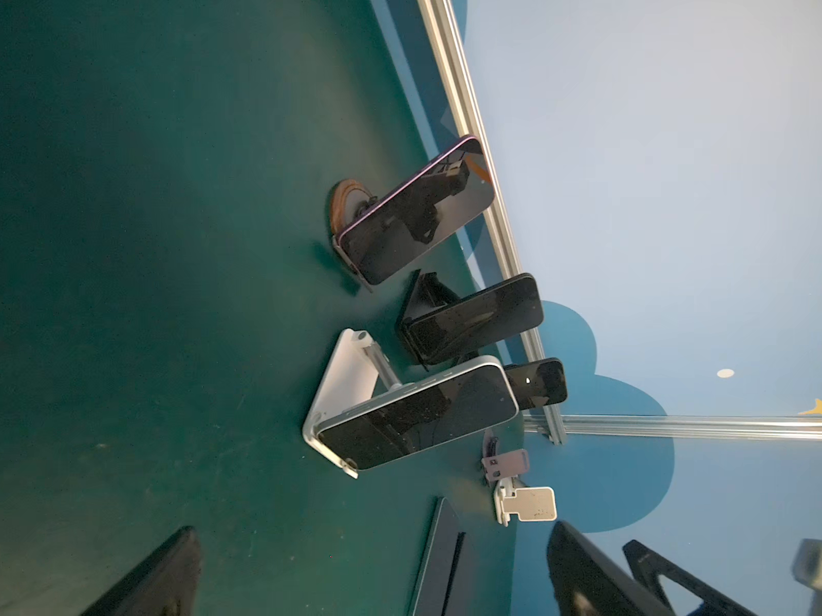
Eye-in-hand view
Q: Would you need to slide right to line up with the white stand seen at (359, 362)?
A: No.
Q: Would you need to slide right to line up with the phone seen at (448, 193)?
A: Yes.
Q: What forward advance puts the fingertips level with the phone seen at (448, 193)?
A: Estimated 9.9 in.
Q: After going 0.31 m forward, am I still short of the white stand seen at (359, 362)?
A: No.
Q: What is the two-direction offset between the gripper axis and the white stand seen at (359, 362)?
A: Shift 0.6 in left and 3.4 in down.
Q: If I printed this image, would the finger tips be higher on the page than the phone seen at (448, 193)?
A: No.
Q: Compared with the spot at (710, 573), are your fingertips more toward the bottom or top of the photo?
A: The fingertips are closer to the top edge than the spot at (710, 573).
